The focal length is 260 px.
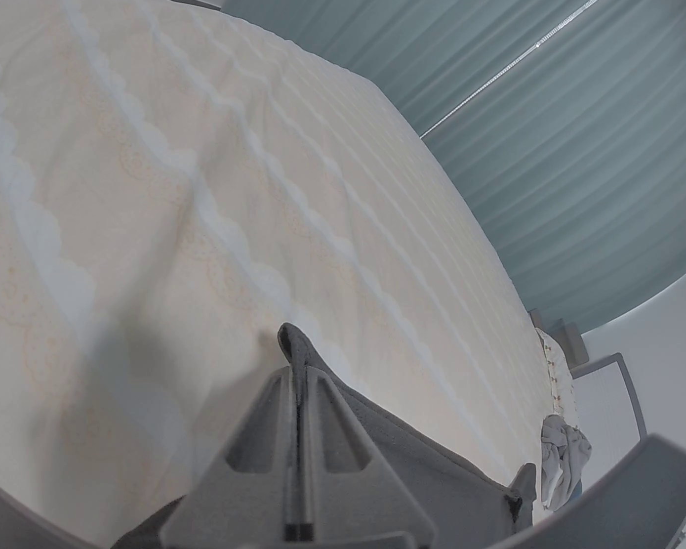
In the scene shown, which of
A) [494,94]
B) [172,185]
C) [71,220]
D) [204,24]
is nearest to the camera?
[71,220]

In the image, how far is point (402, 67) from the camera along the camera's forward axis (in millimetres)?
1086

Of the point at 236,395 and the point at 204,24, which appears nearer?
the point at 236,395

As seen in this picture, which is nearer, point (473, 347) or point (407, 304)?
point (407, 304)

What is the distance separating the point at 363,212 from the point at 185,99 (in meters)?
0.18

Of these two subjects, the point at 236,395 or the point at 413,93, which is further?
the point at 413,93

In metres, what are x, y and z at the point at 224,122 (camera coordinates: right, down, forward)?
(-0.082, -0.108, 0.149)

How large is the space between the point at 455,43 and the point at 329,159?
53.90 inches

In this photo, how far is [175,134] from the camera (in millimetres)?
114

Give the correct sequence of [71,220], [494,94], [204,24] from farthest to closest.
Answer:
[494,94], [204,24], [71,220]

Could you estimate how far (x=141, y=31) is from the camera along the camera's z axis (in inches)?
4.46

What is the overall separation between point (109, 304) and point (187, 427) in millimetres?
52

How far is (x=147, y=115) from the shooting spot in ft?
0.34

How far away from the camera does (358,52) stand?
43.46 inches

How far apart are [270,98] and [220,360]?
24.3 centimetres

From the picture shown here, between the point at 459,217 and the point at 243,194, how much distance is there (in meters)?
0.71

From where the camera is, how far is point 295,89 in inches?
10.68

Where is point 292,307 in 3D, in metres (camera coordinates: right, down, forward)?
(-0.026, 0.017, 0.132)

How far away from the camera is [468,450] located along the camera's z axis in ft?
0.72

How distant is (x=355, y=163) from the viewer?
0.29 metres

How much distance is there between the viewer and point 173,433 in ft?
0.23

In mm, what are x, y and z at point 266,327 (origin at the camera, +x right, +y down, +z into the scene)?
(-35, 26, 116)

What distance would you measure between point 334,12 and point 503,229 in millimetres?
1557
